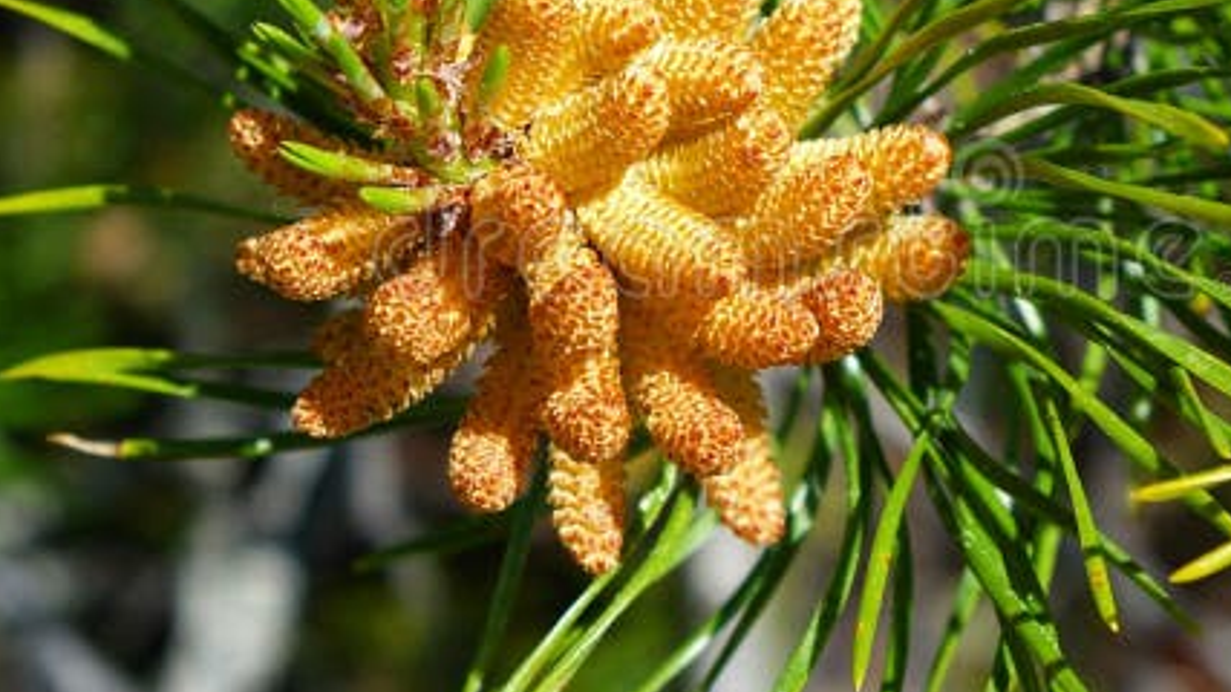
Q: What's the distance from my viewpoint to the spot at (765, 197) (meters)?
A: 0.164 meters or so.
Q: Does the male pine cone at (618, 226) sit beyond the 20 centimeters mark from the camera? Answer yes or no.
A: No
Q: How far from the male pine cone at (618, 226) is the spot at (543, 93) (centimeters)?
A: Around 1.1 centimeters, point to point.
